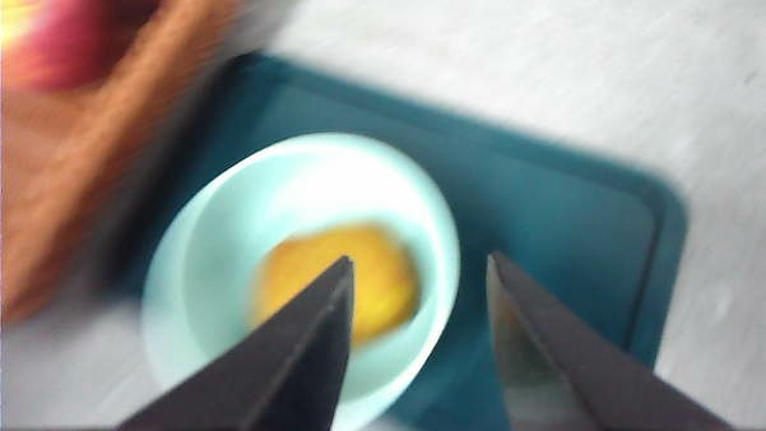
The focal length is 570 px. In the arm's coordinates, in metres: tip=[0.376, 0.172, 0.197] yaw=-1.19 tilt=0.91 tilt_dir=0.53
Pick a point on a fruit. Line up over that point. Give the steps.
Fruit: pixel (375, 281)
Spot straight below the gripper: (480, 377)
Gap right in the picture ≈ -0.040 m
Gap up in the picture ≈ 0.032 m
Picture right, in the arm's axes = (cos(yaw), sin(yaw)) = (cos(-1.19), sin(-1.19)) = (0.372, -0.928)
Picture up, in the arm's axes = (-sin(yaw), cos(yaw)) = (0.928, 0.372)
Move = gap right × picture right + gap up × picture up = -0.040 × (0.372, -0.928) + 0.032 × (0.928, 0.372) = (0.015, 0.049) m
Target = tip + move = (0.376, 0.172) + (0.015, 0.049) = (0.391, 0.221) m
Distance to move = √(0.015² + 0.049²) = 0.051 m
Lined up before the move (within 0.02 m)? 0.051 ≥ 0.02, so no
